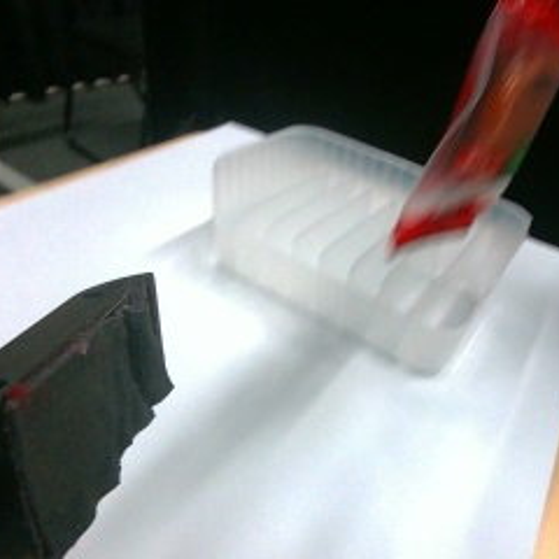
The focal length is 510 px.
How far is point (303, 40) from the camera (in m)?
1.166
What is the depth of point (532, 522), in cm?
29.4
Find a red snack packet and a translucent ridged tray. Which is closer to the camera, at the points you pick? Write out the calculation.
Red snack packet: pixel (532, 29), depth ~ 18.2 cm
Translucent ridged tray: pixel (310, 189), depth ~ 44.4 cm
Compare the depths: 18.2 < 44.4
Closer: red snack packet
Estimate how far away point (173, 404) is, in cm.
31.5
